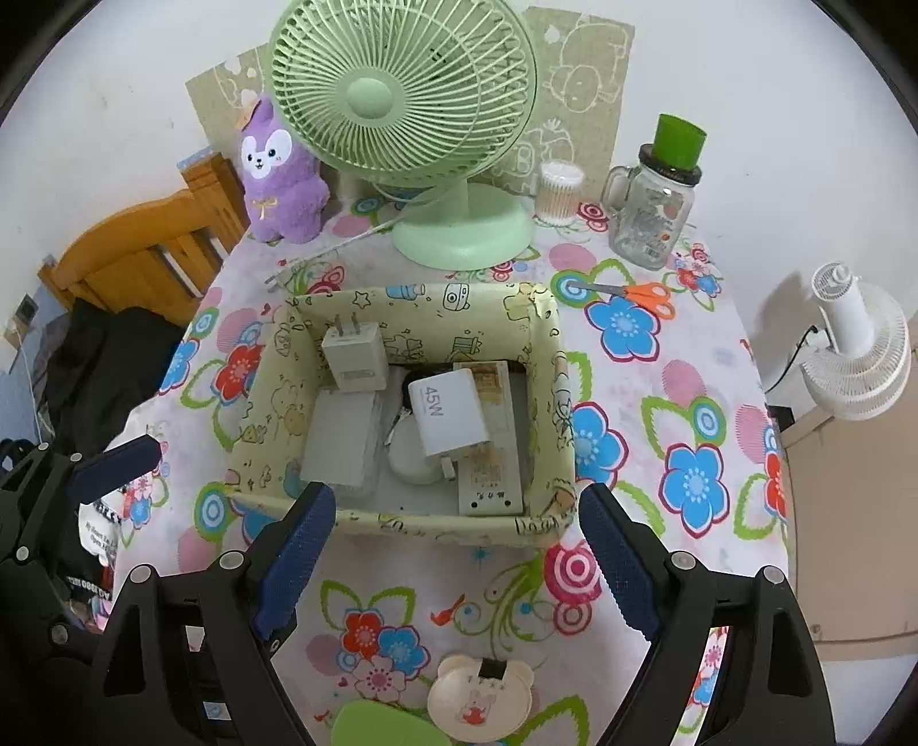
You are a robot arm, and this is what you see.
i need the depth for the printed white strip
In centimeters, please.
23.8 cm
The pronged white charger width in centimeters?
4.4 cm
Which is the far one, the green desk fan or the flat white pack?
the green desk fan
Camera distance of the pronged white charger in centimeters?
24.2 cm
